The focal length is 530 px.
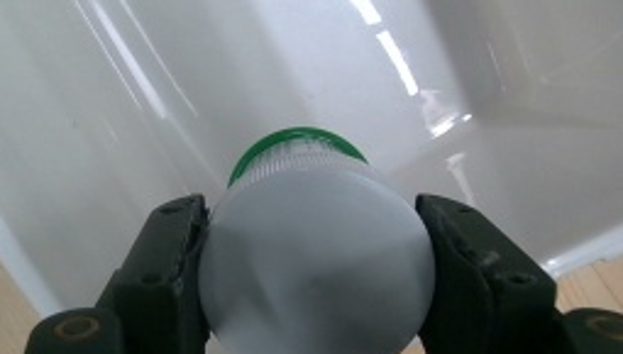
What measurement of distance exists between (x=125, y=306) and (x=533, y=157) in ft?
0.537

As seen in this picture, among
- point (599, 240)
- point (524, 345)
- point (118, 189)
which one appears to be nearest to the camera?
point (524, 345)

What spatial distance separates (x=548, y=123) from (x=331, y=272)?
15.0cm

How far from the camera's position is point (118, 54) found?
23.3 centimetres

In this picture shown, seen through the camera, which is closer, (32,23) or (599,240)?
(599,240)

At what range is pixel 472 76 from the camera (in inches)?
9.54

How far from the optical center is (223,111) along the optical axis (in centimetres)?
24.1

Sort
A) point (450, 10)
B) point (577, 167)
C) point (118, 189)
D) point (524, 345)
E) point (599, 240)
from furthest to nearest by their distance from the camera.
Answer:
1. point (450, 10)
2. point (118, 189)
3. point (577, 167)
4. point (599, 240)
5. point (524, 345)

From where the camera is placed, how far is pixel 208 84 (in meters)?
0.238

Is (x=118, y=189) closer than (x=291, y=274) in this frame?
No

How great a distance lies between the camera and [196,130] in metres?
0.242

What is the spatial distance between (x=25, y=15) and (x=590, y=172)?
208 millimetres

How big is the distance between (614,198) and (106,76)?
199 mm

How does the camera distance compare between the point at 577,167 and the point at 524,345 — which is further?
the point at 577,167

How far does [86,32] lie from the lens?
9.08 inches

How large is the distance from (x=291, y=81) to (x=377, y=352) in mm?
168

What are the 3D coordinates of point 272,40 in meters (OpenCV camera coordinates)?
(-0.018, -0.060, 0.236)

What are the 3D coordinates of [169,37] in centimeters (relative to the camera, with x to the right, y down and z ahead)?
(-6.3, -6.1, 23.4)

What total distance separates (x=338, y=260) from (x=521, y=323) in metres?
0.029

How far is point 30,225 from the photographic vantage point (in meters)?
0.130

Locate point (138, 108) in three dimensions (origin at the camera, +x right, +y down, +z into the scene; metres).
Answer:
(-0.079, -0.031, 0.238)

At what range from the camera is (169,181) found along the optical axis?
0.246 m

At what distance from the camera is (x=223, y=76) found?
238 millimetres
